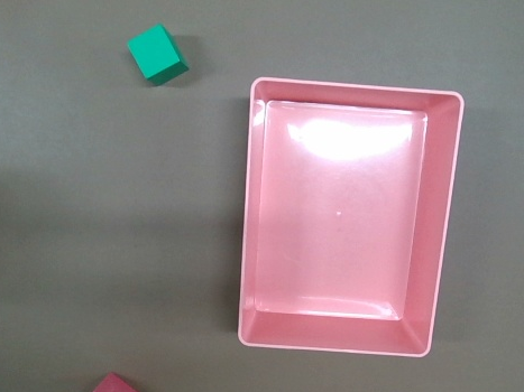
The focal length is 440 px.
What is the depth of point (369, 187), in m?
0.601
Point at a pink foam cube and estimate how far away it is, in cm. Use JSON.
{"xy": [112, 388], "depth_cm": 63.9}
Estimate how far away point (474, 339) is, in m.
0.646
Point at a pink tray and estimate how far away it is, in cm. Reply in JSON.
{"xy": [351, 162], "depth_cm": 59.5}
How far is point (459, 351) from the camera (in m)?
0.649
